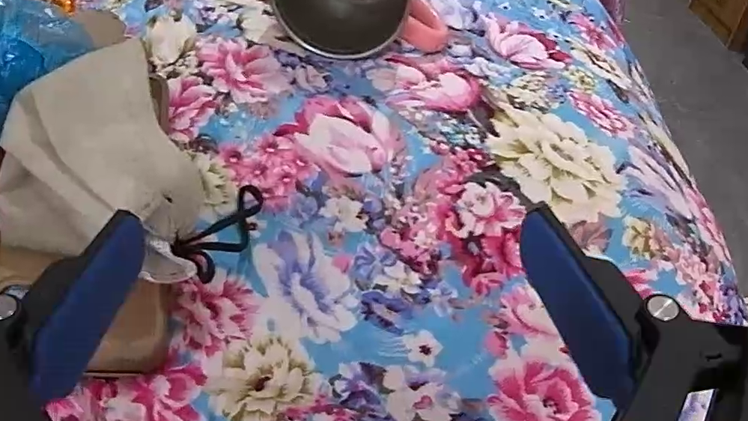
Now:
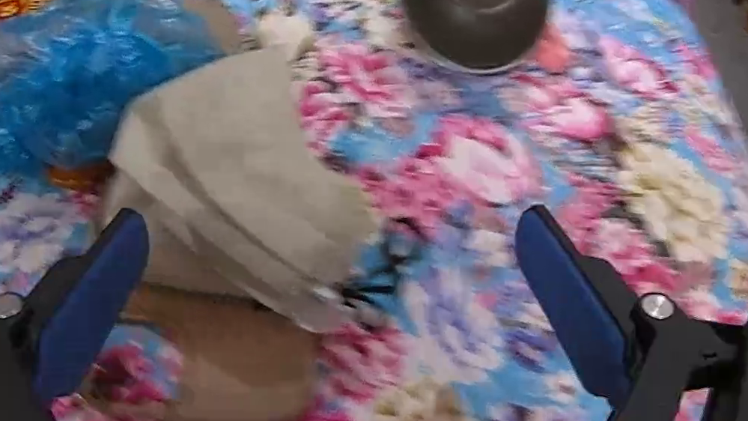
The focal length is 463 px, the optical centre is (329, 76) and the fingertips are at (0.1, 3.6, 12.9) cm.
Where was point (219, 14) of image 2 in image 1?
[107, 22]
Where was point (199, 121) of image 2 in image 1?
[66, 106]
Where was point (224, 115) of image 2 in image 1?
[87, 100]
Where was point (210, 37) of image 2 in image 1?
[86, 37]
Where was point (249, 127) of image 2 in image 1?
[108, 109]
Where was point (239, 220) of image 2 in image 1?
[94, 188]
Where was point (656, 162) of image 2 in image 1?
[533, 126]
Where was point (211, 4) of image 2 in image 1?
[102, 15]
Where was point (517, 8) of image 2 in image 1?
out of view
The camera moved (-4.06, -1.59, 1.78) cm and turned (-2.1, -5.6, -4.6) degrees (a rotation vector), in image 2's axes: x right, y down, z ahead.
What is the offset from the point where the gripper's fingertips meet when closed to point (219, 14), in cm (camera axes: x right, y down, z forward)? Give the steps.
Same point in image 1: (107, 22)
Lens distortion: too large to triangulate
Depth by eye ≈ 22.5 cm
Right of the camera ≈ -5.5 cm
Down from the camera ≈ -3.1 cm
From the fingertips = (right, down, depth) − fingertips = (-5.5, -3.1, 22.5) − (0.1, 3.6, 12.9) = (-5.6, -6.7, 9.6) cm
Would closing now pinch that exact spot? no
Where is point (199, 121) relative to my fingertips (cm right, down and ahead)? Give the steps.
Same point in image 1: (66, 106)
Lens distortion: too large to triangulate
Depth by eye ≈ 13.7 cm
Right of the camera ≈ -4.0 cm
Down from the camera ≈ 1.4 cm
From the fingertips = (right, down, depth) − fingertips = (-4.0, 1.4, 13.7) − (0.1, 3.6, 12.9) = (-4.1, -2.2, 0.8) cm
Would closing now pinch that exact spot? no
